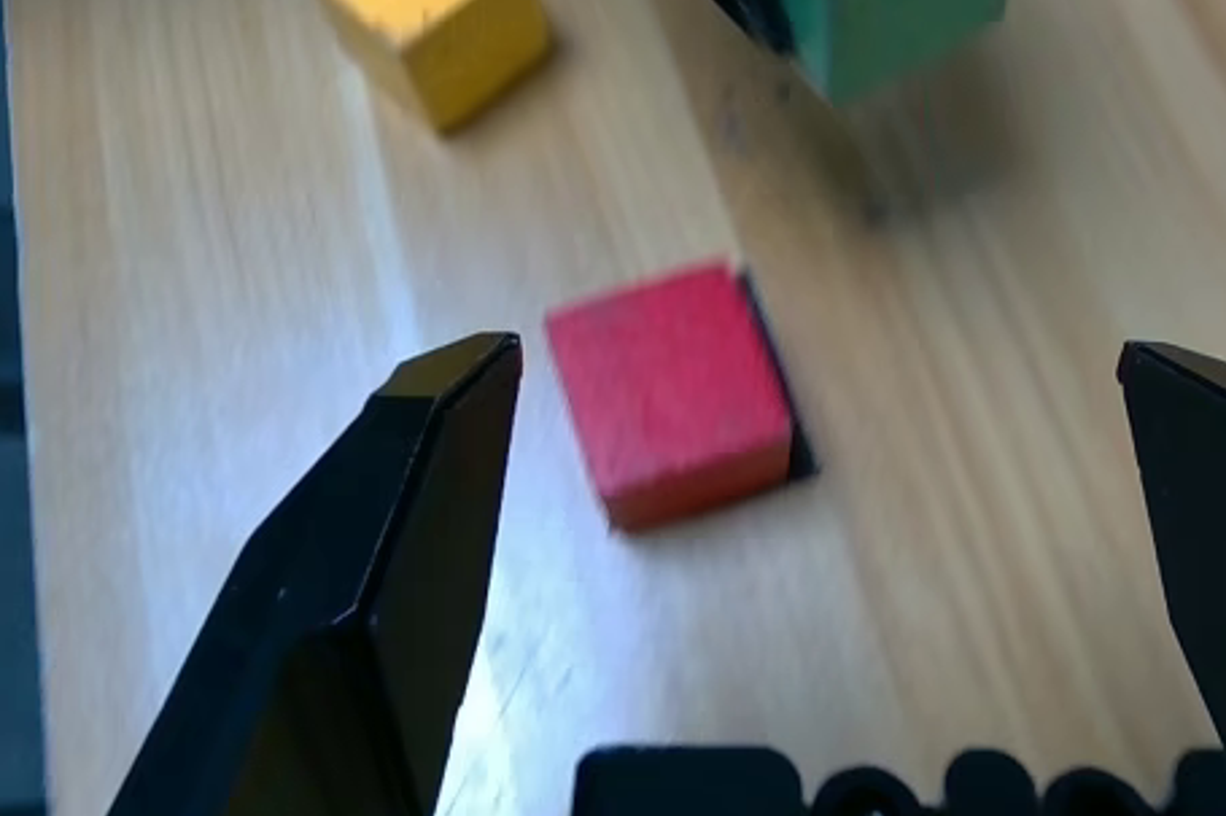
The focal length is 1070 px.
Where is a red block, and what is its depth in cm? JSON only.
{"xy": [677, 402], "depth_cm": 21.2}
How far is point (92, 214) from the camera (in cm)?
27.5
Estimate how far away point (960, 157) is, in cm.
28.1
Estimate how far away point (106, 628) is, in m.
0.23
